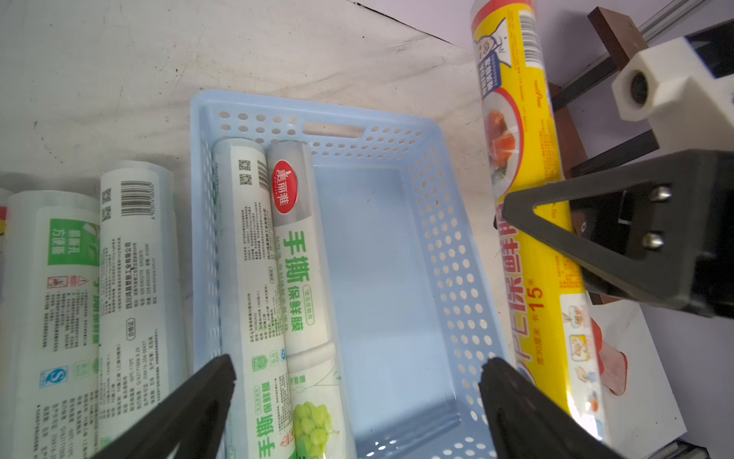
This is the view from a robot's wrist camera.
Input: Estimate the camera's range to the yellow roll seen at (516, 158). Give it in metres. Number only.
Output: 0.167
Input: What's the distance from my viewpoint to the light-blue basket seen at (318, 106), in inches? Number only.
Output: 9.5
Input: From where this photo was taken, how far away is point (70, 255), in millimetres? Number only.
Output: 175
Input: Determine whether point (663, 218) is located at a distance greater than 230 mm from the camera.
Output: No
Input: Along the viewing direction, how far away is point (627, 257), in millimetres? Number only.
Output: 135
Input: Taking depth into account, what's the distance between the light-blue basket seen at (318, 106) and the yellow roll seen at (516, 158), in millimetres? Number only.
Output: 172
